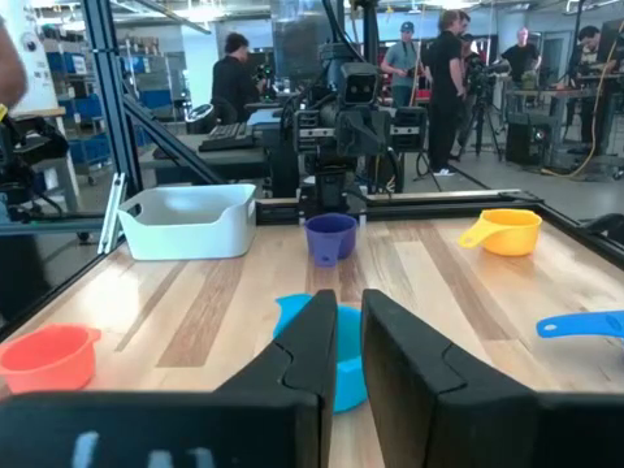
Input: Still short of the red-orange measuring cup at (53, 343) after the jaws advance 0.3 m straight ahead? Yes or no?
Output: no
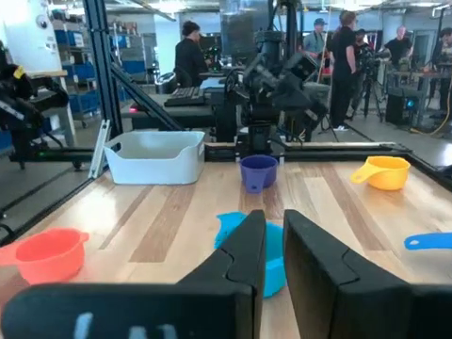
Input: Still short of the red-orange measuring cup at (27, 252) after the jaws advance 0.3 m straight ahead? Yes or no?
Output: no
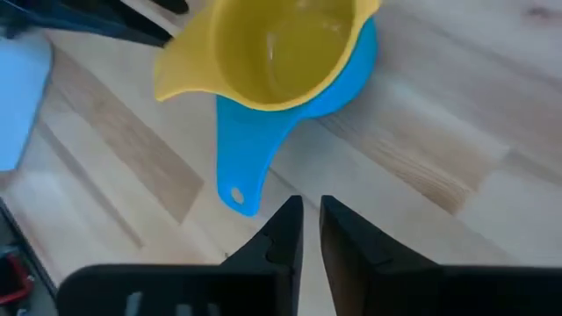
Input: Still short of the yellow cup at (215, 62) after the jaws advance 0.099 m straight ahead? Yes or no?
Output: no
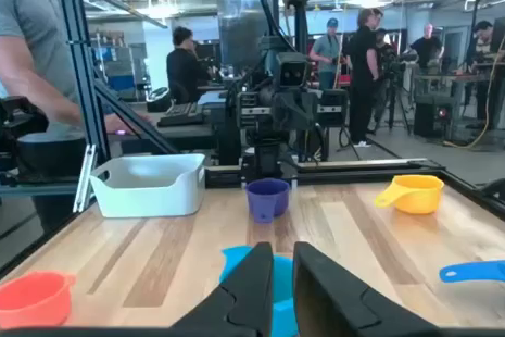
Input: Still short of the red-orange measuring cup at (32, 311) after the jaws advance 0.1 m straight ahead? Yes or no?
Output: yes
